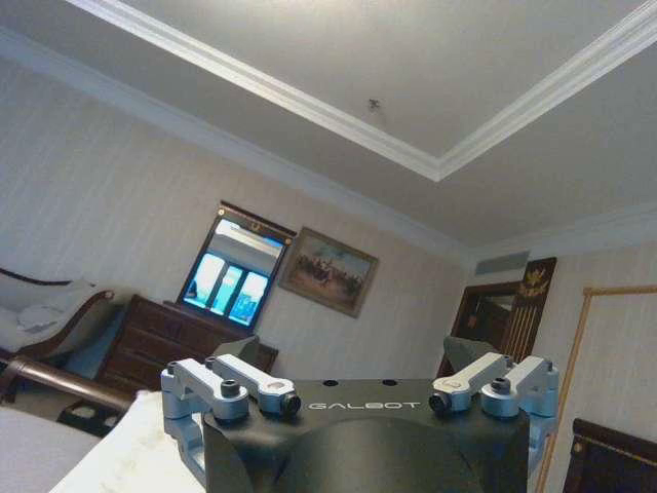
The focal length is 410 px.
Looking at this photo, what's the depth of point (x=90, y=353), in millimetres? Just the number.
3228
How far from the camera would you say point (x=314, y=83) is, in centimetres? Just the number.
269
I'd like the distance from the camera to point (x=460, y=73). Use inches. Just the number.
85
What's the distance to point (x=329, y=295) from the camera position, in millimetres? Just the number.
3757
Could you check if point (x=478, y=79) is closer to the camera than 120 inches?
yes
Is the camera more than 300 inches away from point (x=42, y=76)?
no
